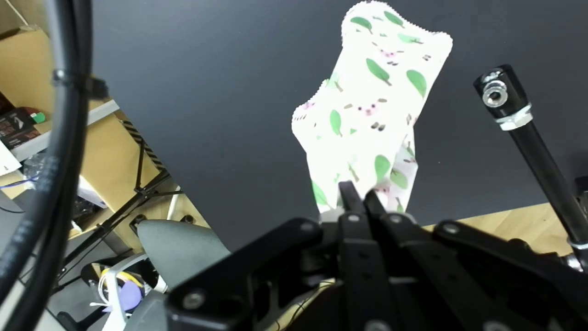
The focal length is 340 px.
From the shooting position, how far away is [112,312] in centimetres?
160.1

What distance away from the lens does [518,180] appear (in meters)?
0.546

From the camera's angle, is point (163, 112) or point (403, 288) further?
point (163, 112)

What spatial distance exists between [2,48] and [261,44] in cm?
120.8

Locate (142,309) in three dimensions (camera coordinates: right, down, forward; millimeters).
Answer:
(-678, 630, 1496)

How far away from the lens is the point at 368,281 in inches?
3.42

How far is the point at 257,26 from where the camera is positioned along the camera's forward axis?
533 mm

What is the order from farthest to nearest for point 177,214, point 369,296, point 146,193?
1. point 177,214
2. point 146,193
3. point 369,296

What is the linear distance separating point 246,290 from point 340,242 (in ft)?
0.110

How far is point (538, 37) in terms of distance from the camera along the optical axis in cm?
44.0

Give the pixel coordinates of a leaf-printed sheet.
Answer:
[367,101]

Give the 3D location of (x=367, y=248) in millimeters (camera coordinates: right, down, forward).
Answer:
(22, 25, 101)

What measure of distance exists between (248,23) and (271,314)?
20.20 inches

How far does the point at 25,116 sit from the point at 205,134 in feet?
3.073

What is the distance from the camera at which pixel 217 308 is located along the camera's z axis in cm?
8.5

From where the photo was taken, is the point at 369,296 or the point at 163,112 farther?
the point at 163,112

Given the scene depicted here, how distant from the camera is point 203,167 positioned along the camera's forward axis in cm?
72.1

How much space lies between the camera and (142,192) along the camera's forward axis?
1.340 meters
